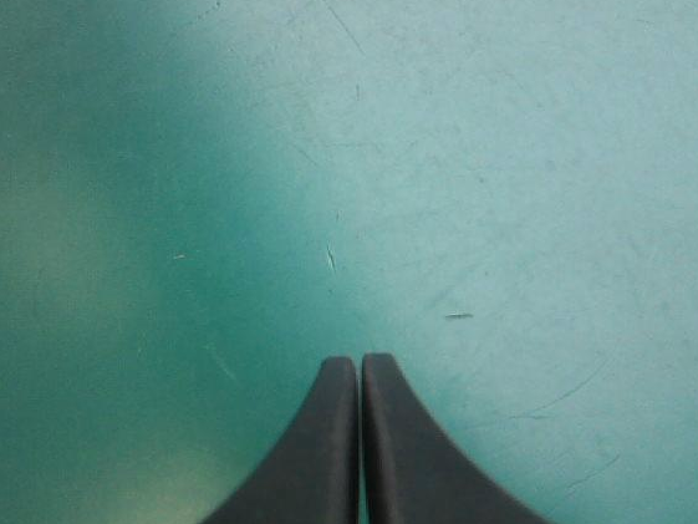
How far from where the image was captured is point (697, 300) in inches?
8.10

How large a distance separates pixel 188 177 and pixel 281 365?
0.274 feet

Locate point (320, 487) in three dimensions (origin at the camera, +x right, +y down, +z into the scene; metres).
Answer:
(-0.003, 0.027, 0.075)

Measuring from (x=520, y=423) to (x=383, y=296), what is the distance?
6.1 cm

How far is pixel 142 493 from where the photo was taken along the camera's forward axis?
211 millimetres

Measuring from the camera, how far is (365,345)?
0.216 meters

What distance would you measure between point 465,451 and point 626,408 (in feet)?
0.173

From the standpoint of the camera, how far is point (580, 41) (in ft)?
0.773

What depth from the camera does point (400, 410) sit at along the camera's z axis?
0.308ft

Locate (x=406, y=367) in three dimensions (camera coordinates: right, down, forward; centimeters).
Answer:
(2.0, 3.6, 21.2)

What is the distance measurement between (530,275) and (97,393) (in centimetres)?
15.8

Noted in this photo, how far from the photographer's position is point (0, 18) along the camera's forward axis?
0.272m

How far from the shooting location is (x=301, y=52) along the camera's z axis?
250mm

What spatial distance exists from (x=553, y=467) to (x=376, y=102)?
0.144 metres

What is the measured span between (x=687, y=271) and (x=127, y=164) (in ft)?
0.688

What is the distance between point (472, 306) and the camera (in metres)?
0.214

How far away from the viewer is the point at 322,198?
232 millimetres

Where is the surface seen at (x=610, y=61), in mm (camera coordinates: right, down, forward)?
(99, -76, 232)
